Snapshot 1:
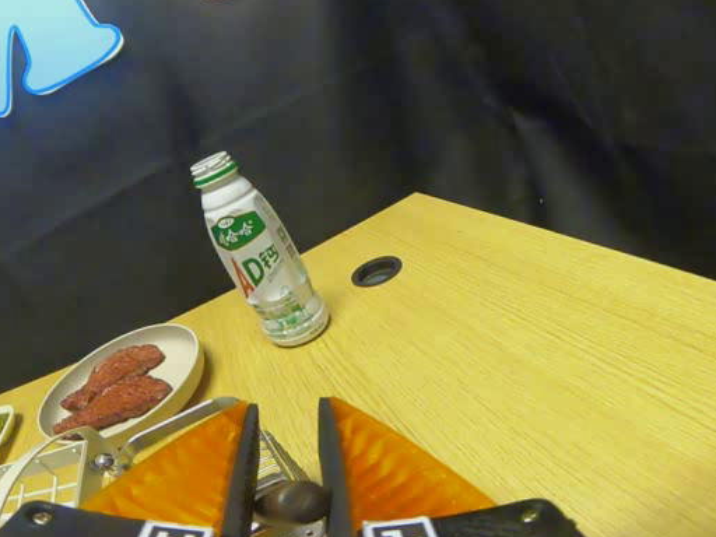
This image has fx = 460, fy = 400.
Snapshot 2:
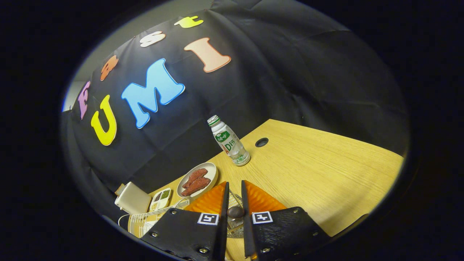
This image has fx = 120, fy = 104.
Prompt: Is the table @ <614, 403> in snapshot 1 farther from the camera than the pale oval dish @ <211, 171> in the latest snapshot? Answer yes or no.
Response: No.

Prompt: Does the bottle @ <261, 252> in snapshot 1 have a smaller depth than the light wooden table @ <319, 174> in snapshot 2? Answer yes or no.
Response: No.

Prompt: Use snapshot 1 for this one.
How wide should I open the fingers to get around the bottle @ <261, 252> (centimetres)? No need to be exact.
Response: 6

